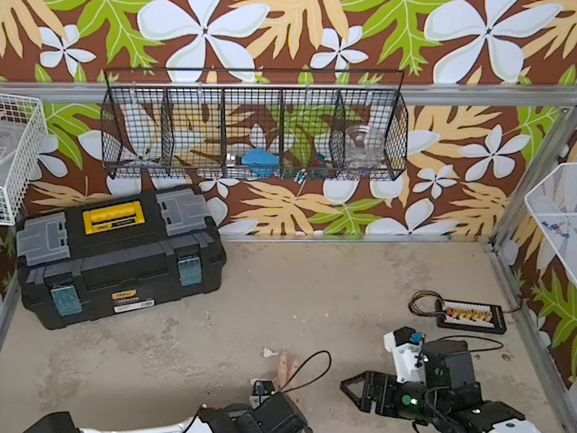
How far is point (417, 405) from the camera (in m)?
0.742
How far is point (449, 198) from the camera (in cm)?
116.8
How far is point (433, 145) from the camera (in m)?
1.069
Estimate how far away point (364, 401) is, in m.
0.782
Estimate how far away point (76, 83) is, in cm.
95.0
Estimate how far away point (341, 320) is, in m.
1.085
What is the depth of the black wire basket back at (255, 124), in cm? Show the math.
Edges: (255, 69), (255, 178)
Real size: about 21.2 cm
Apparent size = 178 - 69 = 109 px
Focal length: about 490 px
Depth = focal length * real size / apparent size = 490 * 21.2 / 109 = 95.3 cm
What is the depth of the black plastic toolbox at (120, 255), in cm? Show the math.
Edges: (108, 199), (131, 311)
Real size: about 24.0 cm
Apparent size = sqrt((131 - 108)^2 + (311 - 199)^2) = 114 px
Depth = focal length * real size / apparent size = 490 * 24.0 / 114 = 103.2 cm
